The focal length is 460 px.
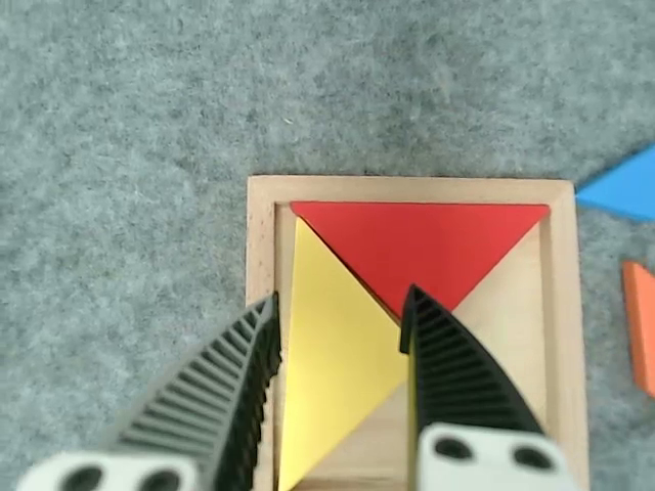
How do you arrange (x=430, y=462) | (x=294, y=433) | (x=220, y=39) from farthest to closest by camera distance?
(x=220, y=39) > (x=294, y=433) > (x=430, y=462)

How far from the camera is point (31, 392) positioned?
16.3 cm

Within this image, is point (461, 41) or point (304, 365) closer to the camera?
point (304, 365)

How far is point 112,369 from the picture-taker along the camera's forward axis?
0.166m

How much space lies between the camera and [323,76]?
182 mm

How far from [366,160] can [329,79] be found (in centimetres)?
3.5

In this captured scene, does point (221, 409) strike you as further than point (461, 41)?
No

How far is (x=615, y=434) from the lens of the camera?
0.178 meters

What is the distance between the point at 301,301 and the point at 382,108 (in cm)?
8.2

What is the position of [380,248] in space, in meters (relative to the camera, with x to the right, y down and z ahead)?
(0.020, 0.000, 0.168)

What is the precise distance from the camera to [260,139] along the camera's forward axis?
0.584 ft

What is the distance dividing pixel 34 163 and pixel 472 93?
17.0cm

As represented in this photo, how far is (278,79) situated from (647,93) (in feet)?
0.500

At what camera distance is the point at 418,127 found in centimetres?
18.3

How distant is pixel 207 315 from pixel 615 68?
0.632ft

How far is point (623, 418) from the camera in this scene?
179 millimetres

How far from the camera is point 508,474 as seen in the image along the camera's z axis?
0.069 metres

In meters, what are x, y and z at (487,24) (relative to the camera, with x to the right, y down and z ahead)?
(0.066, -0.091, 0.190)

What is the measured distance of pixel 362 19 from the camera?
186 mm

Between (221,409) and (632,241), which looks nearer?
(221,409)

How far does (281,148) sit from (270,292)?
0.055m

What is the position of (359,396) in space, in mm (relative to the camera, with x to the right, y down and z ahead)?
(12, 52, 162)

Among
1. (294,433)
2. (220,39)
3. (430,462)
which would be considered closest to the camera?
(430,462)
